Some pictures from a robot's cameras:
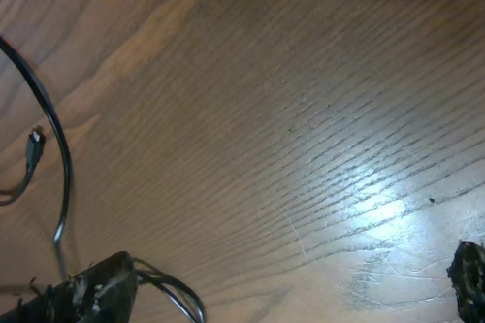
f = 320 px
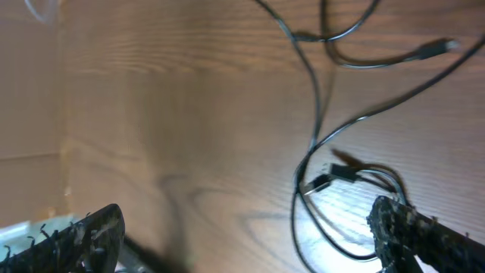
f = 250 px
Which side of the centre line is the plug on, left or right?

right

